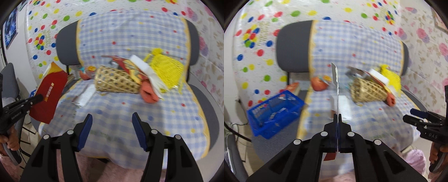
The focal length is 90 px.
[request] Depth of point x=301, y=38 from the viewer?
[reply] 31.3 centimeters
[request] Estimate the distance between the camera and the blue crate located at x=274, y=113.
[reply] 23.2 centimeters
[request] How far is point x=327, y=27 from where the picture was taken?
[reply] 31.4 centimeters
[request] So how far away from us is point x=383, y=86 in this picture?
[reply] 29.1 centimeters
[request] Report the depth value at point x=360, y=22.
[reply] 40.0 centimeters
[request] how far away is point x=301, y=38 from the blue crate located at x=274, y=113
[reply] 33.6 centimeters
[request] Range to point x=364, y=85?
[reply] 27.3 centimeters
